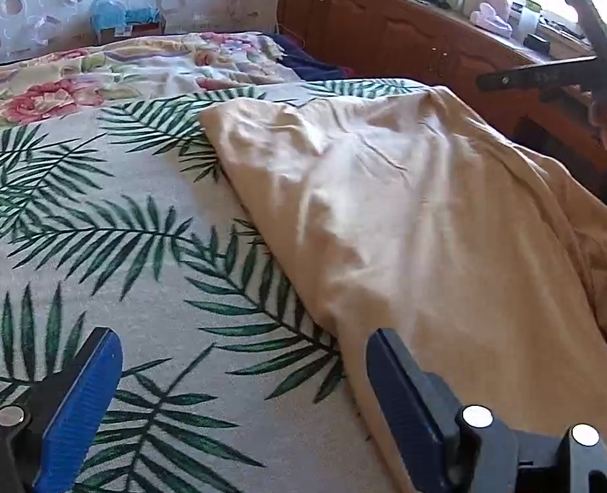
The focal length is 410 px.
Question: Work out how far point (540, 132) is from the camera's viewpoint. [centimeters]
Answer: 124.4 cm

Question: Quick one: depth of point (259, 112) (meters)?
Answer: 0.296 m

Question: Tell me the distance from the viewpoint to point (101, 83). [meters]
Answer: 0.871 m

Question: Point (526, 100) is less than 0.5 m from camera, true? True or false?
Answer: False

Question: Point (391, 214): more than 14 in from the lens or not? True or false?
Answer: False

